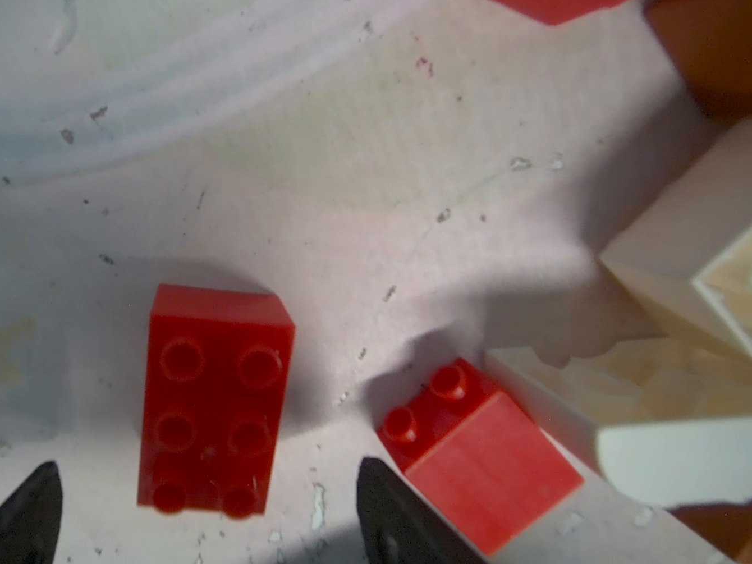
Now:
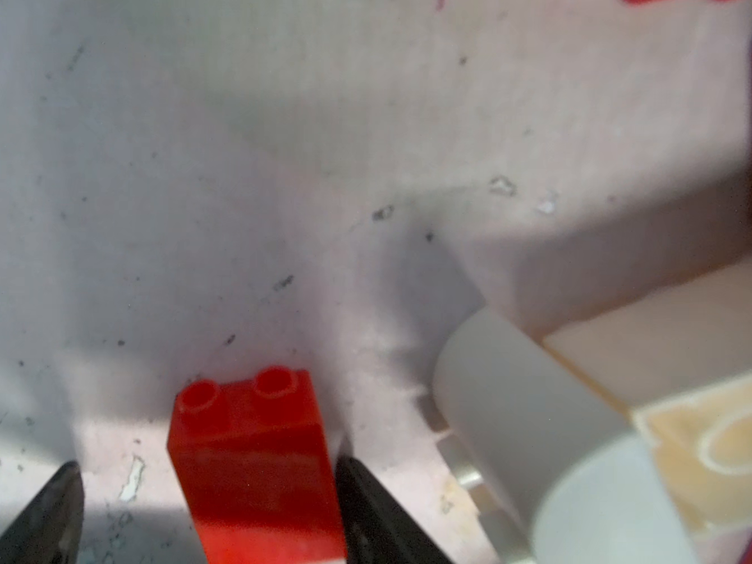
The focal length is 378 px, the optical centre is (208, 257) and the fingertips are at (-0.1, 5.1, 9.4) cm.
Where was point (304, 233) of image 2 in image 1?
[392, 252]
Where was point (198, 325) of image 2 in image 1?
[336, 351]
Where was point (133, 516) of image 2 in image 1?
[327, 541]
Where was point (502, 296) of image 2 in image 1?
[555, 237]
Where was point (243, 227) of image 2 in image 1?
[347, 265]
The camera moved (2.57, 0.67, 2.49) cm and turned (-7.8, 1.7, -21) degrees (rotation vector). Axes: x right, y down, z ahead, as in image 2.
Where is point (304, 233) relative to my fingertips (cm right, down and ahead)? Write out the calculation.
In image 1: (392, 252)
Lens distortion: small
Corrected for the turn = (392, 252) rotated by (7.8, -1.7, 21) degrees = (377, 265)
Parallax in x = 377 - 304 = 73 px
Pixels from centre = 377 - 208 = 169 px
Depth = (focal length * move right - pixels from centre * move ahead) / parallax = (378 * 2.57 - 169 * 2.49) / 73 = (971.46 - 420.81) / 73 = 550.65 / 73 = 7.5 cm
Right of the camera = (x - centre x) * depth / focal length = (304 - 208) * 7.5 / 378 = 1.9 cm
Down from the camera = (y - centre y) * depth / focal length = (233 - 257) * 7.5 / 378 = -0.5 cm
Offset = (right, down, depth) - fingertips = (1.9, -0.5, 7.5) - (-0.1, 5.1, 9.4) = (2.0, -5.6, -1.9) cm
Between the fingers? no
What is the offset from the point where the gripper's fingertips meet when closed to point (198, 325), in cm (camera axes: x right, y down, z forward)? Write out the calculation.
In image 1: (336, 351)
Lens distortion: small
Corrected for the turn = (336, 351) rotated by (7.8, -1.7, 21) degrees = (289, 334)
Parallax in x = 289 - 198 = 91 px
Pixels from centre = 289 - 208 = 81 px
Depth = (focal length * move right - pixels from centre * move ahead) / parallax = (378 * 2.57 - 81 * 2.49) / 91 = (971.46 - 201.69) / 91 = 769.77 / 91 = 8.5 cm
Right of the camera = (x - centre x) * depth / focal length = (198 - 208) * 8.5 / 378 = -0.2 cm
Down from the camera = (y - centre y) * depth / focal length = (325 - 257) * 8.5 / 378 = 1.5 cm
Offset = (right, down, depth) - fingertips = (-0.2, 1.5, 8.5) - (-0.1, 5.1, 9.4) = (-0.1, -3.6, -0.9) cm
Between the fingers? no
